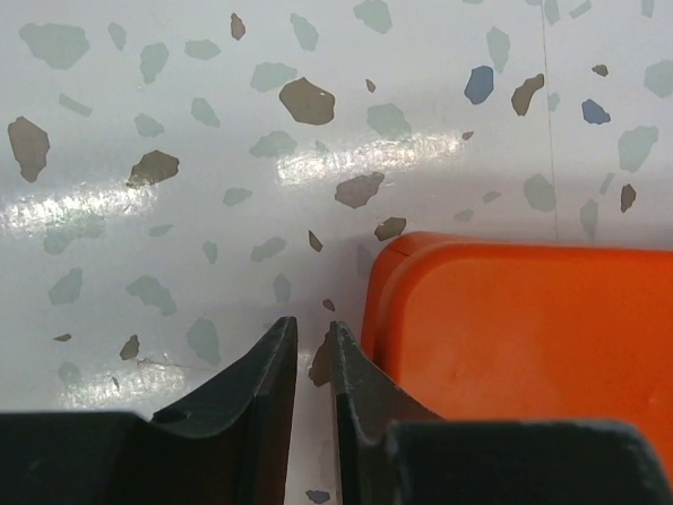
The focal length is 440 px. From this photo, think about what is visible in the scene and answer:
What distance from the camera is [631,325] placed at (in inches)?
5.40

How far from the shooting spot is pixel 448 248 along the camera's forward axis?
129mm

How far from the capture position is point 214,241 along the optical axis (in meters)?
0.166

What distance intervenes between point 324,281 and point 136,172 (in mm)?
80

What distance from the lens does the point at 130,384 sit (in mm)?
168

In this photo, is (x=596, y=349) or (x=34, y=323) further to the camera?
(x=34, y=323)

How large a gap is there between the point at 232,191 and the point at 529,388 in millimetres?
121

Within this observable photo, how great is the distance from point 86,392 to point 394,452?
17.0cm

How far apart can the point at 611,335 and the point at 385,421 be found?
10.3 cm

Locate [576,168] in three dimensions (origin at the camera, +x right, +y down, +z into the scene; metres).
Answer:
(0.106, -0.037, 0.194)

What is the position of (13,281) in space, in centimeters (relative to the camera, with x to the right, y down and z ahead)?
(-11.4, 1.0, 15.4)

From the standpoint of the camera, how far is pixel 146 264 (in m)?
0.162

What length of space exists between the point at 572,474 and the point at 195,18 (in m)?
0.170

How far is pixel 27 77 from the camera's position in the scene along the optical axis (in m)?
0.145

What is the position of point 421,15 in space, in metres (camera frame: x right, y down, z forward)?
(0.033, -0.091, 0.169)

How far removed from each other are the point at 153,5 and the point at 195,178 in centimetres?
6.0

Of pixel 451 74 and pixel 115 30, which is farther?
pixel 451 74

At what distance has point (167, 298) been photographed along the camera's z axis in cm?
16.6

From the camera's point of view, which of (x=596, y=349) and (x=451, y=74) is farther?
(x=451, y=74)

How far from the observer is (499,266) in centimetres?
12.9

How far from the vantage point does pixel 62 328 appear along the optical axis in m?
0.160
